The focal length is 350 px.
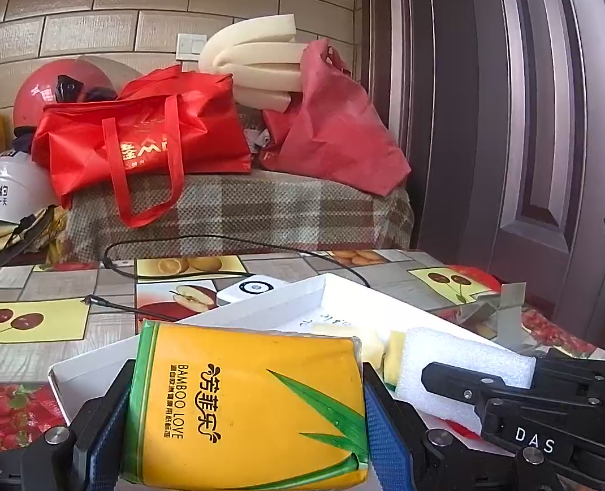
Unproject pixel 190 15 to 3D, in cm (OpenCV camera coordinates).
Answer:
(-28.2, -66.5, 79.6)

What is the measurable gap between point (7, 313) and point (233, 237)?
43.3cm

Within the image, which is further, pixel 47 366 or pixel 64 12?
pixel 64 12

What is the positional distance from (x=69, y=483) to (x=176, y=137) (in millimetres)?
563

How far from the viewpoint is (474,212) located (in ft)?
2.83

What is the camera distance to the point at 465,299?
1.614ft

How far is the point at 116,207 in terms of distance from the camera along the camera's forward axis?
55.1 centimetres

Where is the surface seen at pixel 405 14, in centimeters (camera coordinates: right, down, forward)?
(30.3, -62.9, 77.1)

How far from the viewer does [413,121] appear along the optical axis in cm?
82.1

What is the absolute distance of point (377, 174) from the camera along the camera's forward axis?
0.69 metres

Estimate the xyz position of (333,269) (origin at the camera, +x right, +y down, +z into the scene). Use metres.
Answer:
(0.049, 0.037, 0.542)

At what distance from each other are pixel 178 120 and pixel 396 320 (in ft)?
1.53

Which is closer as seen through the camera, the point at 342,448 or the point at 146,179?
the point at 342,448

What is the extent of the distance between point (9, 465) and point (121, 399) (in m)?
0.04

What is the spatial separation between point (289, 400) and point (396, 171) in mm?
677

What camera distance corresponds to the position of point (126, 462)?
2.76 inches

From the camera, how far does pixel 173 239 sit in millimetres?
611

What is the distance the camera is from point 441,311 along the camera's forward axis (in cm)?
44.7

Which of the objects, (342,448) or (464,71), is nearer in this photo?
(342,448)

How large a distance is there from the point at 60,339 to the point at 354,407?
0.30 meters

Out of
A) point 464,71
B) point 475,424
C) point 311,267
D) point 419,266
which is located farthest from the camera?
point 464,71

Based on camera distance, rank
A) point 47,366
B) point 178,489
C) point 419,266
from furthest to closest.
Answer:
point 419,266 → point 47,366 → point 178,489

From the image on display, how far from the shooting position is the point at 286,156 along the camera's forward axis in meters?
0.72
